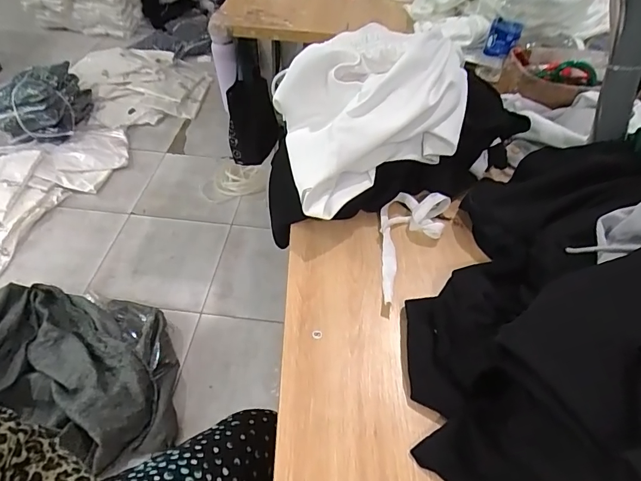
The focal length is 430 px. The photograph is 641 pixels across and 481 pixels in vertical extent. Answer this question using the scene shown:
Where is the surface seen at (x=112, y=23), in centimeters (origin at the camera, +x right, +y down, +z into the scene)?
(-109.6, -114.4, 224.8)

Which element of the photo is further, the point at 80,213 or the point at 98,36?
the point at 98,36

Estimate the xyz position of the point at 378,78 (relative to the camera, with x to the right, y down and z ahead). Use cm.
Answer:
(8.3, -23.2, 61.0)

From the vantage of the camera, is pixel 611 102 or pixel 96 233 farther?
pixel 96 233

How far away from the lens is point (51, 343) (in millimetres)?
1173

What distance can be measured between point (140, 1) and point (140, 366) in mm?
2097

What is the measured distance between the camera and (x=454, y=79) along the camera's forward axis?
0.629 metres

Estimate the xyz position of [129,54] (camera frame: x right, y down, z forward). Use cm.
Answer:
(-92.7, -90.0, 206.9)

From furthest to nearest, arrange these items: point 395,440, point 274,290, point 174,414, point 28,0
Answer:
1. point 28,0
2. point 274,290
3. point 174,414
4. point 395,440

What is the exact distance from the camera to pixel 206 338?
50.43 inches

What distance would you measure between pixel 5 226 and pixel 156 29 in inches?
60.11

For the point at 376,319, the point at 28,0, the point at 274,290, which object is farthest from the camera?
the point at 28,0

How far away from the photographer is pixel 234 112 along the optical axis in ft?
4.027

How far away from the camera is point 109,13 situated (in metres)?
2.208

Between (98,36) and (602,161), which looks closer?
(602,161)

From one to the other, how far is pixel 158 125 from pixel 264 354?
1.271 m

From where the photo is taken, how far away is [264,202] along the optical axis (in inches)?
66.25

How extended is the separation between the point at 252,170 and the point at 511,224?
1.304 metres

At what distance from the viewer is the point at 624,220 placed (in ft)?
1.512

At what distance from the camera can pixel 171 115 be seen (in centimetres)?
197.9

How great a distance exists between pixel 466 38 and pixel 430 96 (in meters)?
0.468

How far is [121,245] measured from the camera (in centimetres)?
152.0

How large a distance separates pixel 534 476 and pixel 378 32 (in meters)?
0.615
